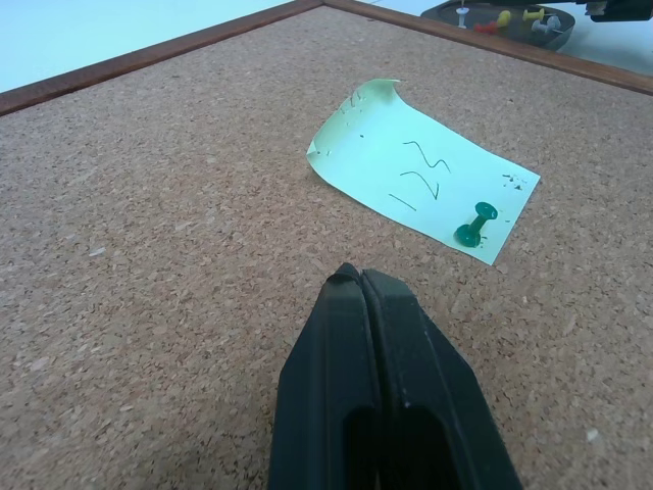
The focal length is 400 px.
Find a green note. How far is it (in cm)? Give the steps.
Pixel: (391, 157)
Opposite edges: (334, 114), (513, 224)
Apparent span = √((513 − 334)² + (224 − 114)²) = 210 px
True span ≈ 7.1 cm
Distance from the camera = focal length × true span ÷ apparent span = 400 × 7.1 ÷ 210 = 13.5 cm
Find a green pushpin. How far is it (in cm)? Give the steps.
Pixel: (467, 234)
Opposite edges: (462, 244), (489, 204)
Apparent span = √((489 − 462)² + (244 − 204)²) = 48 px
True span ≈ 1.5 cm
Distance from the camera = focal length × true span ÷ apparent span = 400 × 1.5 ÷ 48 = 12.5 cm
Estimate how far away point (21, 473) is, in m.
0.077
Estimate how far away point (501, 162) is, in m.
0.149
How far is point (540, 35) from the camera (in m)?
0.256
